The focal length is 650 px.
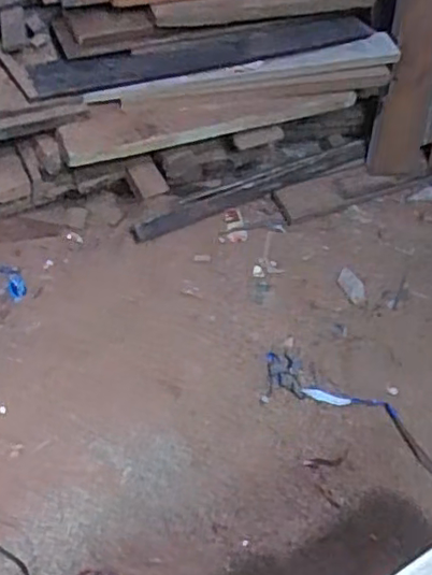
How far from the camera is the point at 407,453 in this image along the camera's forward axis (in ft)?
4.678

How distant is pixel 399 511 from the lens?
1.348 meters

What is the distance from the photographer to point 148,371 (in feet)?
4.772

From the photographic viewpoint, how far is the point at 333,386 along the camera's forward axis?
58.77 inches

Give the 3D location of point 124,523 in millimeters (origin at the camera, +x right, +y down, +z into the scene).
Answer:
(-179, 459, 1275)

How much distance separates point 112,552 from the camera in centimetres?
124.7

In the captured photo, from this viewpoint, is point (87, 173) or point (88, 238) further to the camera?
point (88, 238)

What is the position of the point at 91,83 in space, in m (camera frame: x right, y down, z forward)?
(-0.250, -0.411, 1.276)

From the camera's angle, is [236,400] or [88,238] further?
[88,238]

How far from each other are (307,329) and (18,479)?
2.392 feet

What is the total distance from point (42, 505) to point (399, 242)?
1078 millimetres

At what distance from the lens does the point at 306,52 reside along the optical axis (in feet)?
4.779

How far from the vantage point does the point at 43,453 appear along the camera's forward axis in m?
1.350

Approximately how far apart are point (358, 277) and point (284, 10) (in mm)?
656

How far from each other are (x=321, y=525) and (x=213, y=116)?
0.883 meters

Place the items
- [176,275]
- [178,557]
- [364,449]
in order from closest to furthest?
[178,557] → [364,449] → [176,275]

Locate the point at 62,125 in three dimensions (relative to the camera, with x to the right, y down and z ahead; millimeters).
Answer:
(-310, -329, 1287)

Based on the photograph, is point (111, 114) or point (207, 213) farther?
point (207, 213)

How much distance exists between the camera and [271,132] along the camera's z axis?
4.824ft

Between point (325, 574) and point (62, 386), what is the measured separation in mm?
656

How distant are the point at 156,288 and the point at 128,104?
462 mm

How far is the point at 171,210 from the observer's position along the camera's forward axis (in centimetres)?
165.1

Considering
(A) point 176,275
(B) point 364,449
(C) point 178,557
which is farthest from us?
(A) point 176,275
